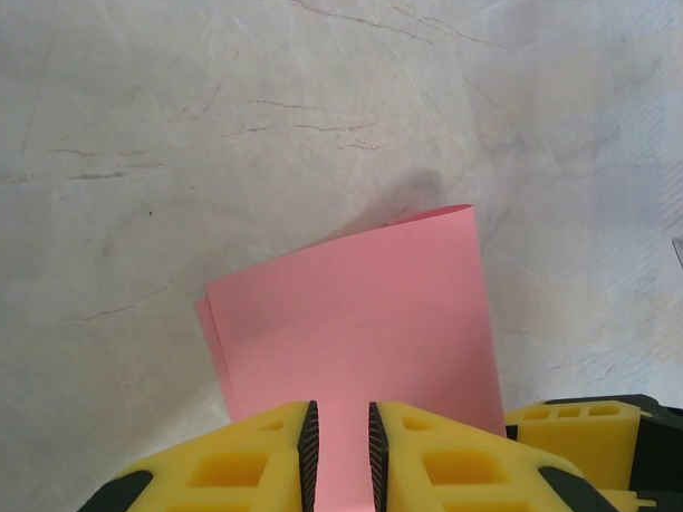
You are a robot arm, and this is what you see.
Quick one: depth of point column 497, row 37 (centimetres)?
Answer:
17.4
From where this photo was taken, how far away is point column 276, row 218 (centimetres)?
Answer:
11.2
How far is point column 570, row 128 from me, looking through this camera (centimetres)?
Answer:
22.2
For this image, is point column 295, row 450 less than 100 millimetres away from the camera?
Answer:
yes
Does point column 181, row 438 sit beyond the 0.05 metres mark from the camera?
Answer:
yes
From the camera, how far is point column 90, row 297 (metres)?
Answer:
0.085
